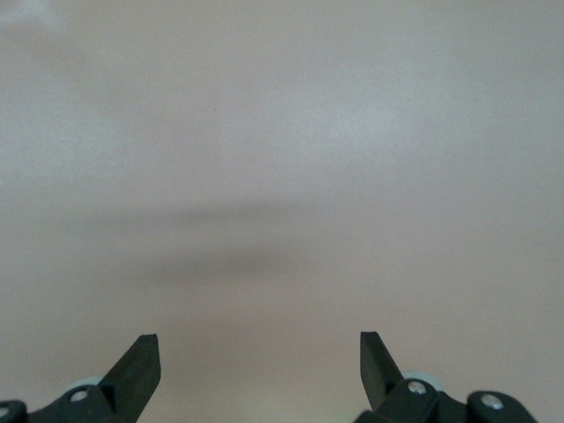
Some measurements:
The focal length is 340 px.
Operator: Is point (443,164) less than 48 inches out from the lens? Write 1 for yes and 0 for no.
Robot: 1
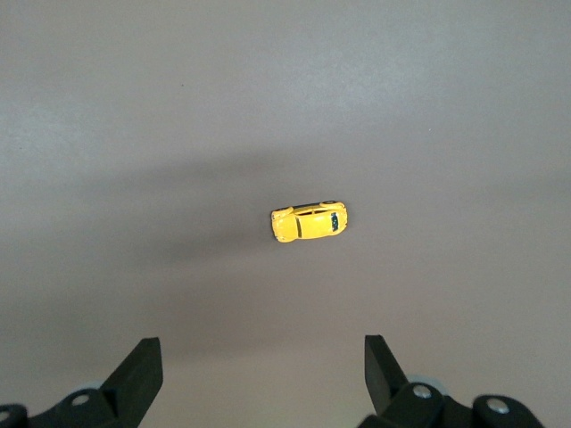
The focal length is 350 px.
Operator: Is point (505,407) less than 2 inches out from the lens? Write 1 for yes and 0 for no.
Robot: 0
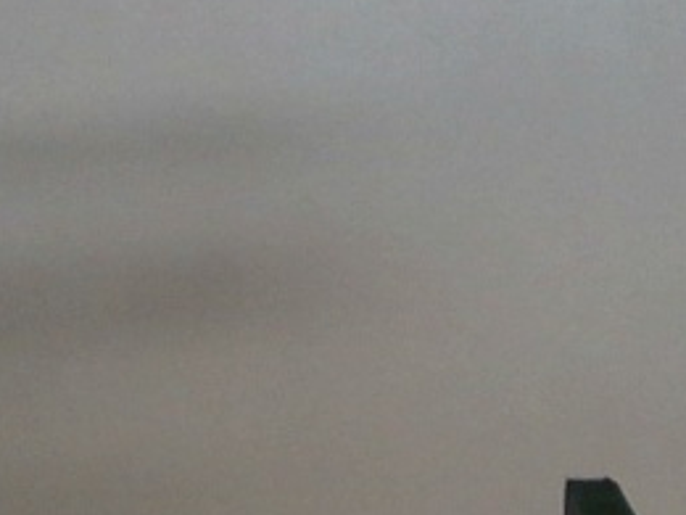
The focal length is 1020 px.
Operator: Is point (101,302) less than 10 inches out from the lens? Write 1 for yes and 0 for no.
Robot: 0
